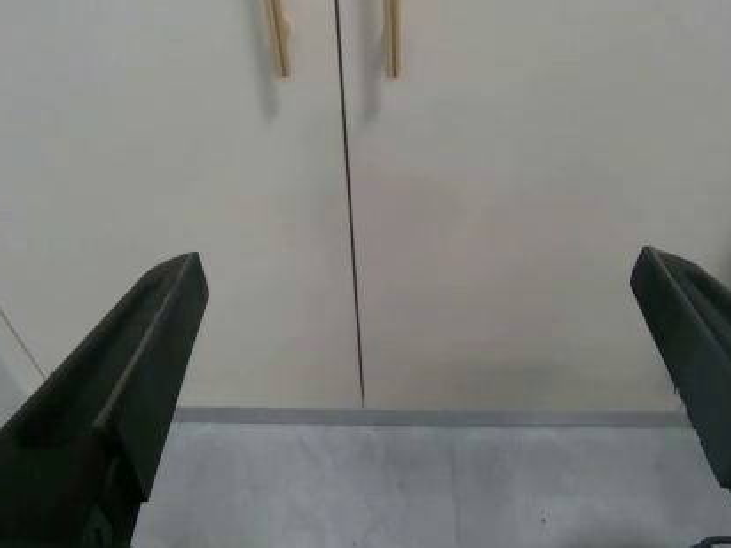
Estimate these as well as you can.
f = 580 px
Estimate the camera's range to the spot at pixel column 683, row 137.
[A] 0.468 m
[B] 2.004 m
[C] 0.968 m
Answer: [A] 0.468 m
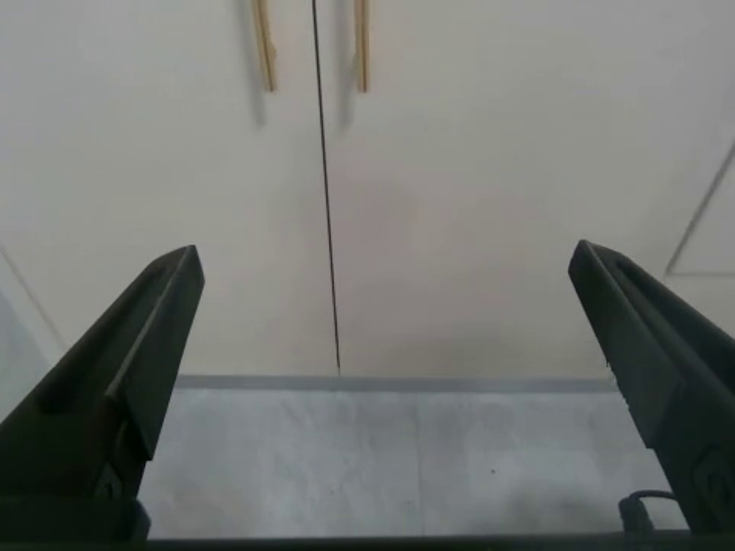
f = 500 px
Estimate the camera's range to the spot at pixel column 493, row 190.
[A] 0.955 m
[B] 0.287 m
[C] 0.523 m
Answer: [C] 0.523 m
